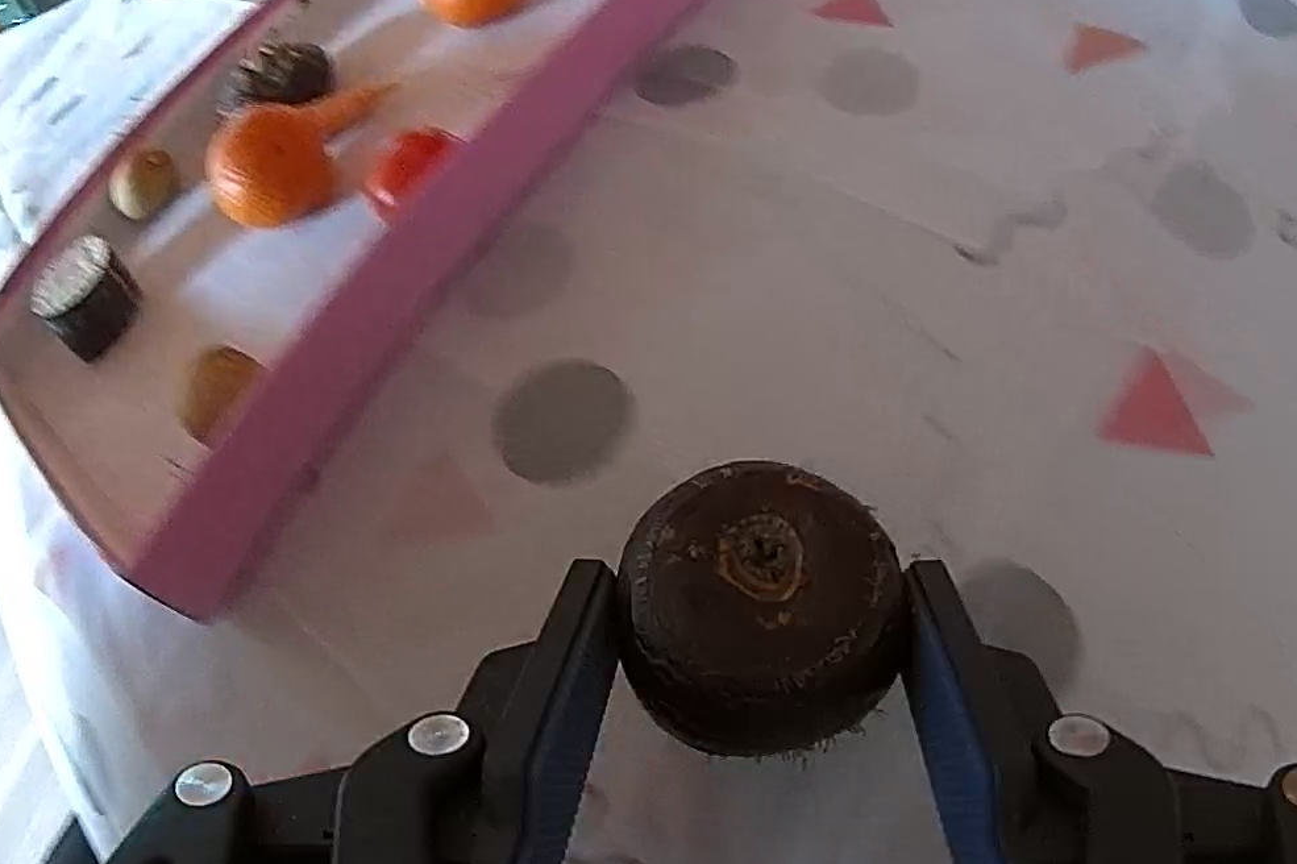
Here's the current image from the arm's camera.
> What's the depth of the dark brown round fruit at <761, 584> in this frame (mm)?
Estimated at 105 mm.
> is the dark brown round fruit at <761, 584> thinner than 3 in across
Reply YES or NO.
YES
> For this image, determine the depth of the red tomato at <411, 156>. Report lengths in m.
About 0.193 m from the camera.
